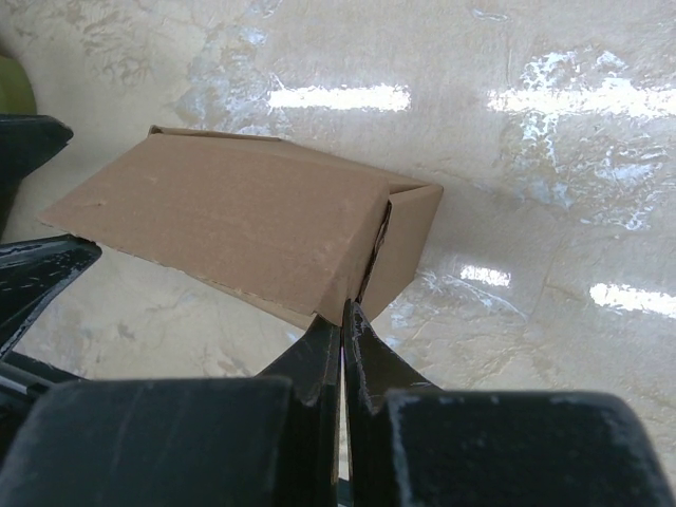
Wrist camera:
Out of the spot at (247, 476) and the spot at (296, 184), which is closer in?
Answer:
The spot at (247, 476)
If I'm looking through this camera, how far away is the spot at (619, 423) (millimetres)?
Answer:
32 millimetres
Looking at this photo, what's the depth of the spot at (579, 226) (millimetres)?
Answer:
210 millimetres
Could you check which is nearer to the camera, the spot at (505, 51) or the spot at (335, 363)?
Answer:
The spot at (335, 363)
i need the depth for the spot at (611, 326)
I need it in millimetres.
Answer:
215 millimetres
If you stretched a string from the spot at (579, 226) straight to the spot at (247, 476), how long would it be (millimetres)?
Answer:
222 millimetres
